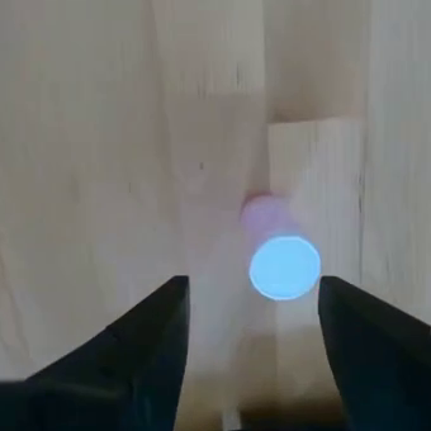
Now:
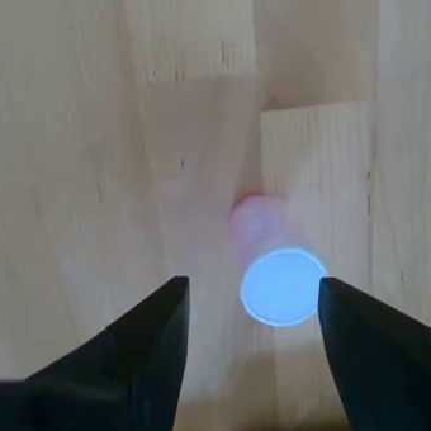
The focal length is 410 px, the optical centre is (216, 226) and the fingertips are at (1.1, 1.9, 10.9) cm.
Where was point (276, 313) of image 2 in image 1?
[280, 289]
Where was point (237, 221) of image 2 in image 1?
[247, 216]
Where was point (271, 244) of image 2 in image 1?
[276, 233]
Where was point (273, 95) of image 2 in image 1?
[278, 110]
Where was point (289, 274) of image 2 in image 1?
[291, 259]
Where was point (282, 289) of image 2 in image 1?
[285, 269]
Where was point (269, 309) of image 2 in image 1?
[273, 286]
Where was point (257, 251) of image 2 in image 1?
[265, 242]
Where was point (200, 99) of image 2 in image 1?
[218, 113]
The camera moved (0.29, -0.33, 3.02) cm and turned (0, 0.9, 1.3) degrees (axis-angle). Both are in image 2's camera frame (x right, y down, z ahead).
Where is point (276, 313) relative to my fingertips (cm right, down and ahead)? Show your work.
Same point in image 1: (280, 289)
Lens distortion: small
Without the rotation = (280, 289) rotated by (0, -0.9, -1.3) degrees = (275, 287)
Parallax in y = 287 - 313 = -26 px
Pixels from centre = 287 - 226 = 61 px
Depth = (focal length × move down - pixels from centre × move ahead) / parallax = (410 × (-0.33) - 61 × 3.02) / (-26) = (-135.3 - 184.22) / (-26) = -319.52 / (-26) = 12.3 cm
Right of the camera = (x - centre x) × depth / focal length = (276 - 216) × 12.3 / 410 = 1.8 cm
Down from the camera = (y - centre y) × depth / focal length = (313 - 226) × 12.3 / 410 = 2.6 cm
Offset = (right, down, depth) - fingertips = (1.8, 2.6, 12.3) - (1.1, 1.9, 10.9) = (0.7, 0.7, 1.4) cm
Between the fingers? maybe
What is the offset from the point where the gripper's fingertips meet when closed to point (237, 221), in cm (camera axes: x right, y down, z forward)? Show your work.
Same point in image 1: (247, 216)
Lens distortion: small
Without the rotation = (247, 216) rotated by (0, -0.9, -1.3) degrees = (240, 215)
Parallax in y = 215 - 221 = -6 px, too small to triangulate
Depth ≈ 17.2 cm
Right of the camera = (x - centre x) × depth / focal length = (237 - 216) × 17.2 / 410 = 0.9 cm
Down from the camera = (y - centre y) × depth / focal length = (221 - 226) × 17.2 / 410 = -0.2 cm
Offset = (right, down, depth) - fingertips = (0.9, -0.2, 17.2) - (1.1, 1.9, 10.9) = (-0.2, -2.1, 6.3) cm
Between the fingers? no
